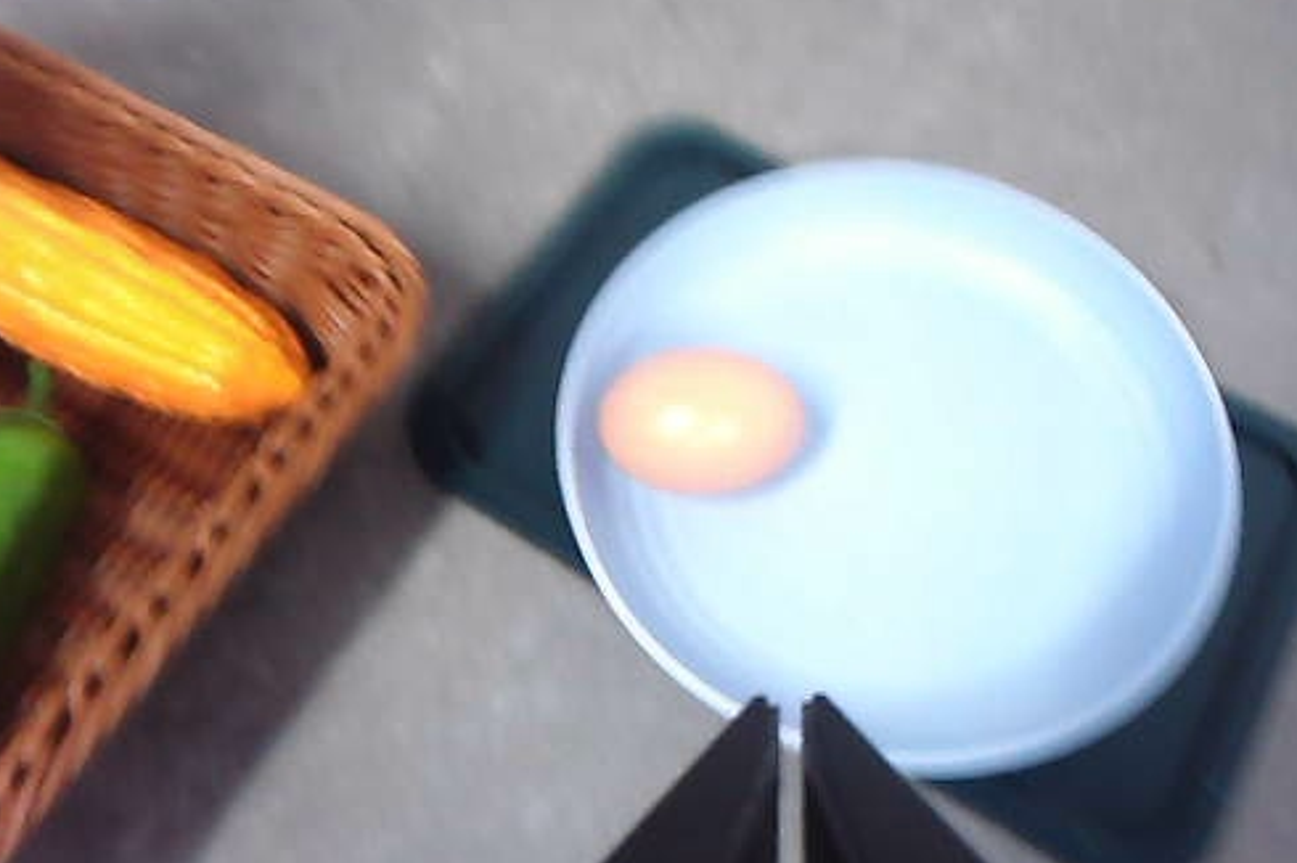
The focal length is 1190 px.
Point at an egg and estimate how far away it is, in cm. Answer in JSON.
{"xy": [700, 419], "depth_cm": 33.9}
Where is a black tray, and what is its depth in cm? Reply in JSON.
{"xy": [1128, 806], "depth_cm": 33.6}
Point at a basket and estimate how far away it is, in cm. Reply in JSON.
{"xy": [242, 485], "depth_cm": 29.7}
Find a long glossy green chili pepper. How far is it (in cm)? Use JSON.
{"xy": [11, 499], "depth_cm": 30.8}
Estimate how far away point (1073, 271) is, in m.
0.393
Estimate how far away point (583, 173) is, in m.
0.429
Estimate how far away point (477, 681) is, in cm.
34.0
